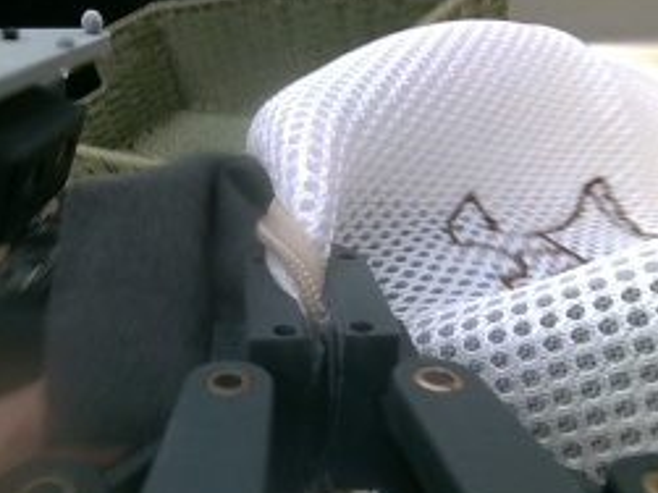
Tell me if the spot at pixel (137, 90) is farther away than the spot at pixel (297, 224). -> yep
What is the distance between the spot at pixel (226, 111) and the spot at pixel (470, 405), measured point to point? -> 570 millimetres
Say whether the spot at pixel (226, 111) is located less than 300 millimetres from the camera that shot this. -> nope
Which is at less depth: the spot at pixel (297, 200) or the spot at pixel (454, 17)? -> the spot at pixel (297, 200)
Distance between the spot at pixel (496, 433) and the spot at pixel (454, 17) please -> 318 millimetres
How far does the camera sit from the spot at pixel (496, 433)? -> 64 millimetres
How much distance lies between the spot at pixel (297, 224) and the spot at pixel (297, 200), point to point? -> 9 millimetres
